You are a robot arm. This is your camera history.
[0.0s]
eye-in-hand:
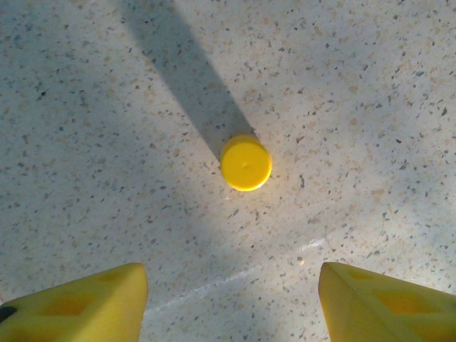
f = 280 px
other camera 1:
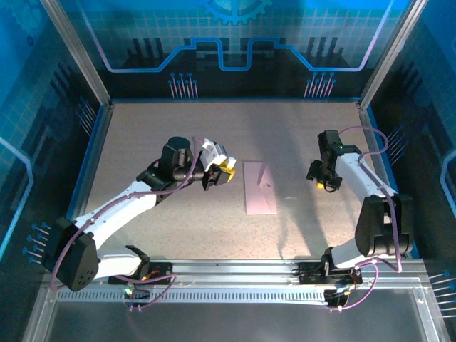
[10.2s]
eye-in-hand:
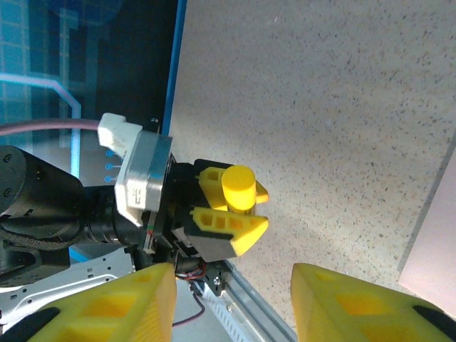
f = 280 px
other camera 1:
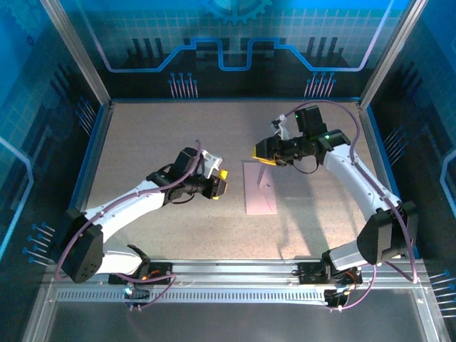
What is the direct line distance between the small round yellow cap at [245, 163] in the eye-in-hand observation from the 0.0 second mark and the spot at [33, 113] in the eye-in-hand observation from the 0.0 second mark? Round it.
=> About 12 centimetres
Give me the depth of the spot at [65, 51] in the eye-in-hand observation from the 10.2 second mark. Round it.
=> About 59 centimetres
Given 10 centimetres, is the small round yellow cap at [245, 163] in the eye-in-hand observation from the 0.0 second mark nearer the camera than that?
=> No
